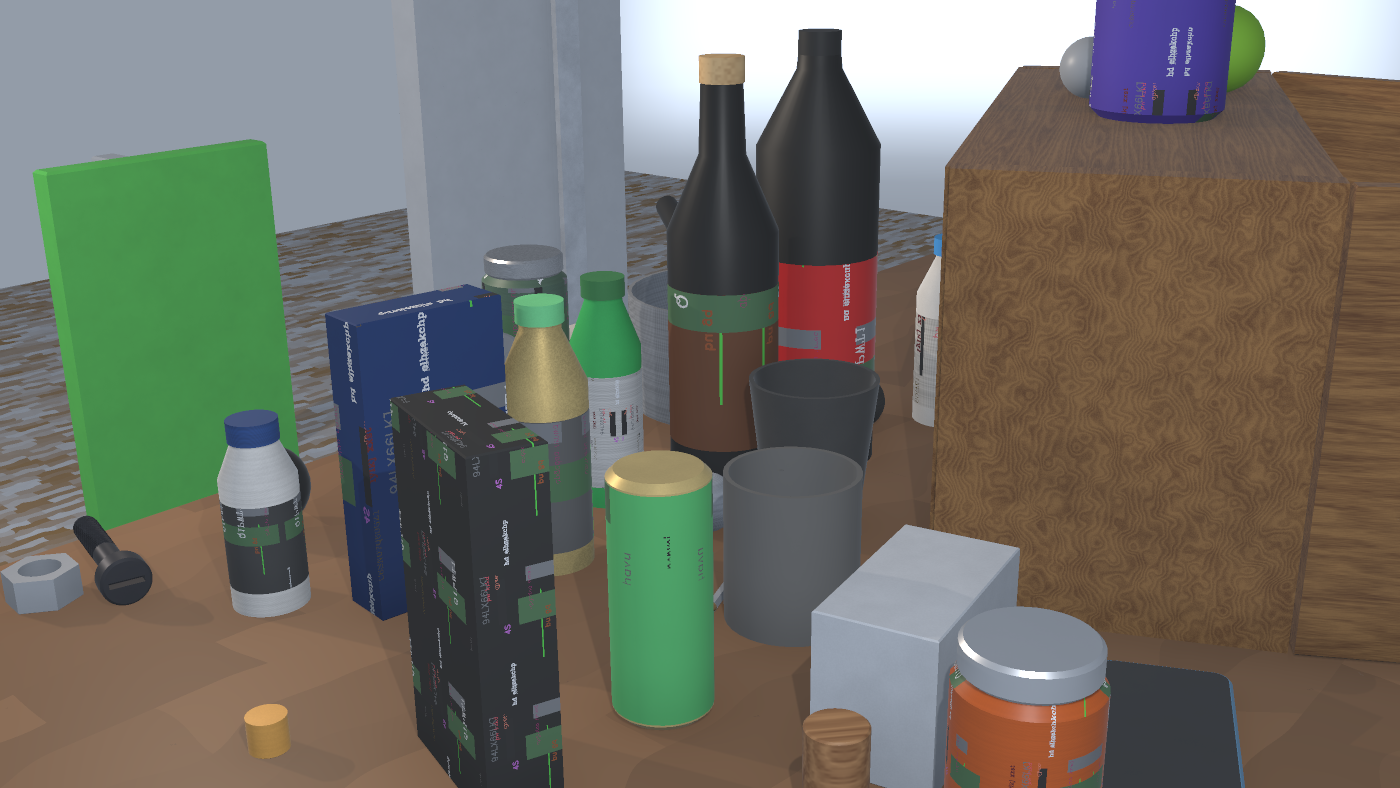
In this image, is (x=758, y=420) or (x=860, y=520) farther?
(x=758, y=420)

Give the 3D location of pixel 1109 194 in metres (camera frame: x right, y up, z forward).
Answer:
(0.212, 0.103, 0.754)

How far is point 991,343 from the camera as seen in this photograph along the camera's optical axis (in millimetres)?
796

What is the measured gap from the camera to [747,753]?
28.17 inches

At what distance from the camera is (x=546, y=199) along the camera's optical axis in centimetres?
327.1

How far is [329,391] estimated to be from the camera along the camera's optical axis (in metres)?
3.986

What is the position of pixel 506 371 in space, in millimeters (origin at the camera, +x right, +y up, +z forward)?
(-117, 14, 879)

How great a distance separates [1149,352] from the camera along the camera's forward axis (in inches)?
30.45

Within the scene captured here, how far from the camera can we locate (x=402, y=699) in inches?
30.22

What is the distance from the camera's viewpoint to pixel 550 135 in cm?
324.1

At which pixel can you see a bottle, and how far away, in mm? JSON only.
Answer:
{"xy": [720, 279], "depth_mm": 956}

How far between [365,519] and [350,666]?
8.6 centimetres

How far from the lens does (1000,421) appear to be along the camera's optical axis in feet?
2.652

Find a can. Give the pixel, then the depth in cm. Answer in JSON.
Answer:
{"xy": [660, 588], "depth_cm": 70.7}

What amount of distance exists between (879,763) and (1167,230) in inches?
12.17

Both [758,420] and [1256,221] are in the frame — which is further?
[758,420]

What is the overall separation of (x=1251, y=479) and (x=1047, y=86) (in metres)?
0.429

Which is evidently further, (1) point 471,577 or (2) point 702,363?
(2) point 702,363

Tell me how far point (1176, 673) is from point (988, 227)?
25.5 cm
